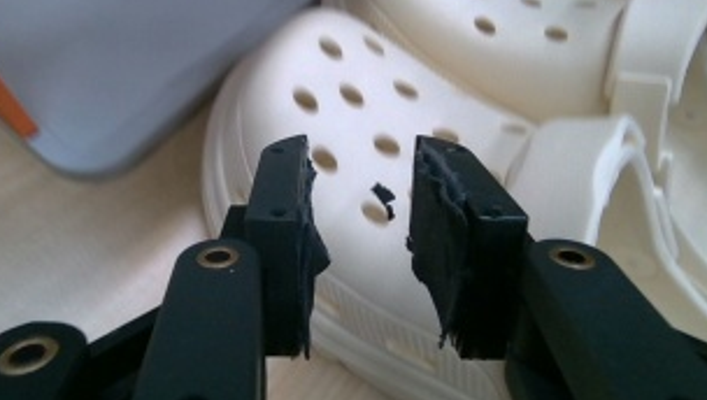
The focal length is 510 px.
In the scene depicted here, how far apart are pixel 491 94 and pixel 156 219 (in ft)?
0.488

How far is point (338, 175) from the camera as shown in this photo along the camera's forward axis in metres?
0.166

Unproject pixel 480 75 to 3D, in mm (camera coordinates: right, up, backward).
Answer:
(52, 52, -213)

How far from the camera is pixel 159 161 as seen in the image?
212mm

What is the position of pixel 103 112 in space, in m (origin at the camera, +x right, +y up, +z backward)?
(-0.105, 0.037, -0.202)

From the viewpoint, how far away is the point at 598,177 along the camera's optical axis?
0.477 feet

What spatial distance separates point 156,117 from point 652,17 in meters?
0.195

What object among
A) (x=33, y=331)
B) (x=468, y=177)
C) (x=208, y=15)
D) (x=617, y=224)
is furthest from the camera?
(x=208, y=15)

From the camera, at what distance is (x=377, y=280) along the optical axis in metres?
0.166

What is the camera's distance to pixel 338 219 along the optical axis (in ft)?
0.534

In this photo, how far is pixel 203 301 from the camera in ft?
0.212

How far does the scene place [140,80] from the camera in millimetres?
214

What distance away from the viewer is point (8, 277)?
17.8 cm

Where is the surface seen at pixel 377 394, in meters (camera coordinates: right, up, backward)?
(0.009, -0.077, -0.207)

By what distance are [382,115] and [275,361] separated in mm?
104

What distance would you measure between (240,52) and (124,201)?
0.089m

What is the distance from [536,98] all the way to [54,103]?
7.73 inches

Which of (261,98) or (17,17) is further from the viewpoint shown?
(17,17)

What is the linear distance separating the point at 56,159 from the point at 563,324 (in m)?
0.191

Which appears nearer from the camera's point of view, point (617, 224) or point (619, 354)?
point (619, 354)

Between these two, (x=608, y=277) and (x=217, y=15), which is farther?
(x=217, y=15)

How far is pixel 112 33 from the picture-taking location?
0.218 meters

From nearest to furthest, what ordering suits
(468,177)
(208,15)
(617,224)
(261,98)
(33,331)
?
(33,331), (468,177), (261,98), (617,224), (208,15)
